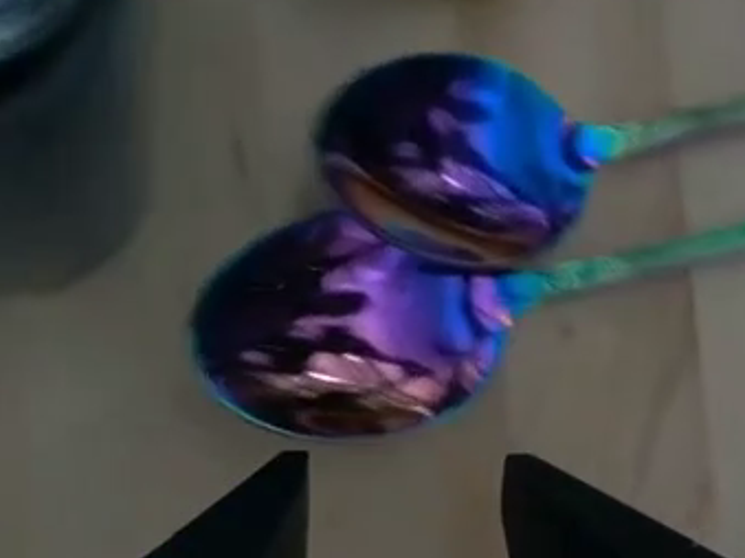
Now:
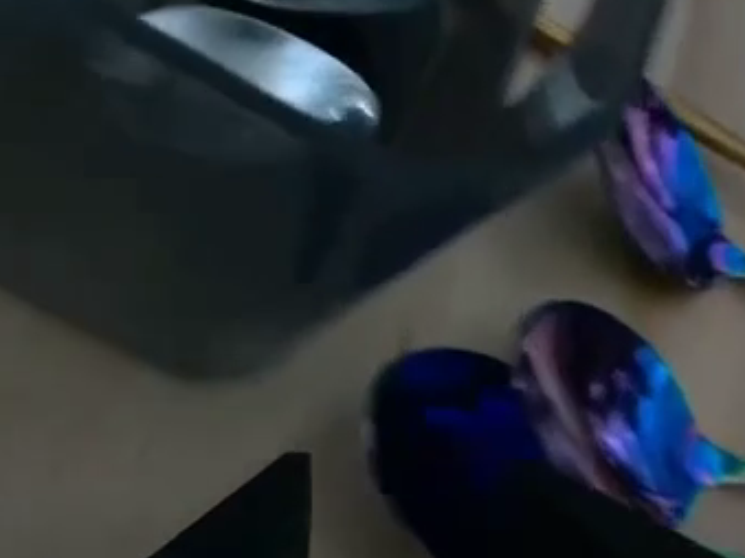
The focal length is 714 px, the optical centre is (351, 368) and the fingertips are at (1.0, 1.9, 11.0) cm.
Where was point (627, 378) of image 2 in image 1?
[448, 115]
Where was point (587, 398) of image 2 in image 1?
[395, 166]
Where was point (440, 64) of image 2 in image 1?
out of view
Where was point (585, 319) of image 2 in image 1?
[369, 83]
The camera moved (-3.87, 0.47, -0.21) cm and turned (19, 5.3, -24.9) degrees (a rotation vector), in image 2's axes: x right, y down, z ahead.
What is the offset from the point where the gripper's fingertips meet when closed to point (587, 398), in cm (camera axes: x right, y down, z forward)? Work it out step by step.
In image 1: (395, 166)
Lens distortion: small
Corrected for the turn = (395, 166) rotated by (-19, -5.3, 24.9) degrees = (358, 423)
Shift in x = 358 − 587 = -229 px
Pixels from centre = 358 − 351 = 7 px
Depth = (focal length × move right − pixels from centre × move ahead) / shift = (714 × (-3.87) − 7 × (-0.21)) / (-229) = (-2763.18 − (-1.47)) / (-229) = -2761.71 / (-229) = 12.1 cm
Right of the camera = (x − centre x) × depth / focal length = (587 − 351) × 12.1 / 714 = 4.0 cm
Down from the camera = (y − centre y) × depth / focal length = (398 − 368) × 12.1 / 714 = 0.5 cm
From the fingertips = (right, down, depth) − fingertips = (4.0, 0.5, 12.1) − (1.0, 1.9, 11.0) = (3.0, -1.4, 1.1) cm
Would closing now pinch that exact spot? no
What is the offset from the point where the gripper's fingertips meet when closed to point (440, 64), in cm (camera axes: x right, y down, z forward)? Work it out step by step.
In image 1: out of view, so can't triangulate
Depth by eye ≈ 14.7 cm
Right of the camera = (x − centre x) × depth / focal length = (440 − 351) × 14.7 / 714 = 1.8 cm
Down from the camera = (y − centre y) × depth / focal length = (64 − 368) × 14.7 / 714 = -6.3 cm
From the fingertips = (right, down, depth) − fingertips = (1.8, -6.3, 14.7) − (1.0, 1.9, 11.0) = (0.8, -8.2, 3.7) cm
Would closing now pinch that exact spot? no
